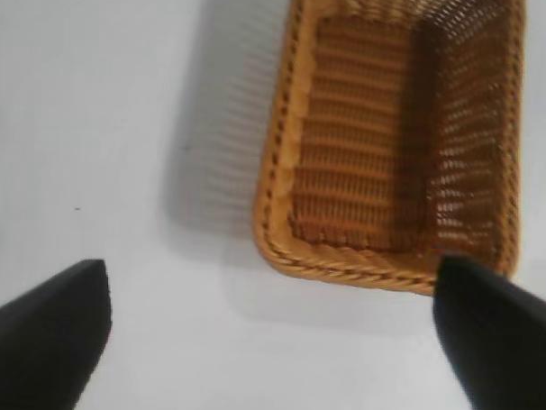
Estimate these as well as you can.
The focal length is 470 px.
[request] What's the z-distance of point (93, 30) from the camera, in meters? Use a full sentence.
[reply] The z-distance from the camera to point (93, 30) is 0.392 meters.
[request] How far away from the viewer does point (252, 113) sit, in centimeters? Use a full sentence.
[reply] The camera sees point (252, 113) at a depth of 40.6 centimeters.
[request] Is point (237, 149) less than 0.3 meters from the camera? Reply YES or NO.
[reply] NO
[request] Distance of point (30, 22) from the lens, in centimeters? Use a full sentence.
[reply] From the lens, point (30, 22) is about 38.5 centimeters away.
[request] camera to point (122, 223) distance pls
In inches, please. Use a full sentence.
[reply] Along the camera's viewing axis, point (122, 223) is 14.8 inches out.
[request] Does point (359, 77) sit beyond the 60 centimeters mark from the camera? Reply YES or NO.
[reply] NO
